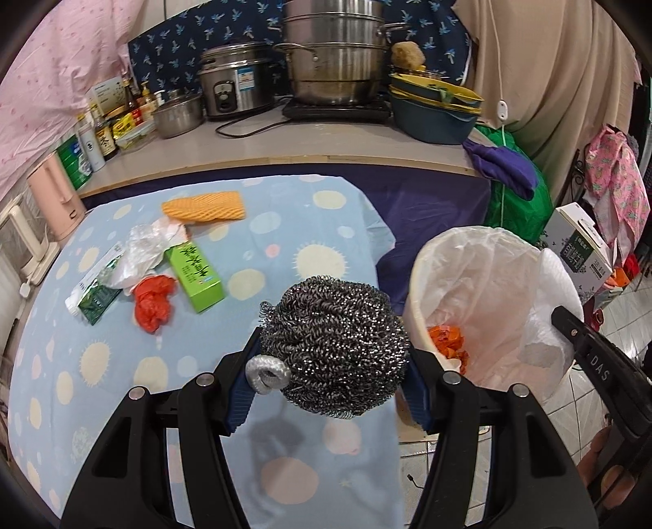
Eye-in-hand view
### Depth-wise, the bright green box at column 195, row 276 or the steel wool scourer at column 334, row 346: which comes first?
The steel wool scourer.

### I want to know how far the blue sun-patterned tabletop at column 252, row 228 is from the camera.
Around 0.339 metres.

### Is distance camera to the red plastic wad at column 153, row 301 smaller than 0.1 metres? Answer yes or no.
No.

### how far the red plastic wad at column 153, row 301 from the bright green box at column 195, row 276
Around 0.059 metres.

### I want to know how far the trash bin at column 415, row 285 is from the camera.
Around 0.248 metres.

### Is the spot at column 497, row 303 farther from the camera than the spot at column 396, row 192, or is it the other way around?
The spot at column 396, row 192.

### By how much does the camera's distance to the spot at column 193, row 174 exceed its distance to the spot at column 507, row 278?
Around 0.136 metres.

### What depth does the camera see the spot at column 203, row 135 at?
Around 0.580 metres.

